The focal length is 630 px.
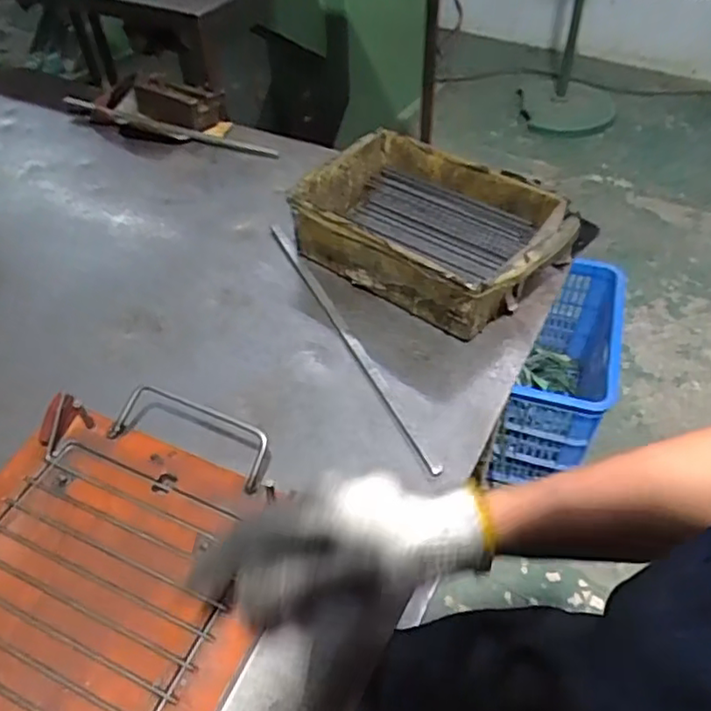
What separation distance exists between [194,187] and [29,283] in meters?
0.24

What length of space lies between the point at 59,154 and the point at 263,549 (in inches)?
29.73

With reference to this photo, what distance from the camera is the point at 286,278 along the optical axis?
66.3 cm

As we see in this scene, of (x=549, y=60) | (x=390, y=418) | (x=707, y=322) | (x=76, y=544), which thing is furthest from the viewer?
(x=549, y=60)

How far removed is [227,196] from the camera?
0.78m

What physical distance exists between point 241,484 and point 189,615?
0.333ft

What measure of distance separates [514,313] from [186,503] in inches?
13.94

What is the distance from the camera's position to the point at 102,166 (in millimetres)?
854

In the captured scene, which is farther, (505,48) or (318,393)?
(505,48)

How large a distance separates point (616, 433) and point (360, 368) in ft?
3.31

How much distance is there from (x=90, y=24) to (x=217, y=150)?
1.56 meters

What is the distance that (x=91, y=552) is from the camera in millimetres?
452

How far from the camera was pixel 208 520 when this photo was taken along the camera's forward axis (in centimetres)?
46.6

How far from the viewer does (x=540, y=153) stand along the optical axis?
83.03 inches

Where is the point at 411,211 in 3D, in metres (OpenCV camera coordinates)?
(0.062, -0.159, 0.692)

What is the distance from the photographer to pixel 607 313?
125.8 centimetres

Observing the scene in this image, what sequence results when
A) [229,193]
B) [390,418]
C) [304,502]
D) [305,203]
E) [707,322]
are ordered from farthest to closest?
[707,322], [229,193], [305,203], [390,418], [304,502]

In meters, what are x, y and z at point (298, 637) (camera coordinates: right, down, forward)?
(-0.038, 0.188, 0.418)

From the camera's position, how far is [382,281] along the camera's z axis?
625 millimetres

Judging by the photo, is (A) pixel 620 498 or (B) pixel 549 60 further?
(B) pixel 549 60

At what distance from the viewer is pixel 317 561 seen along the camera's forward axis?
0.34m

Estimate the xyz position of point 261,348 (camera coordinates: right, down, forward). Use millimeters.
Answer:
(-90, -7, 601)

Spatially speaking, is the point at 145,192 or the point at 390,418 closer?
the point at 390,418
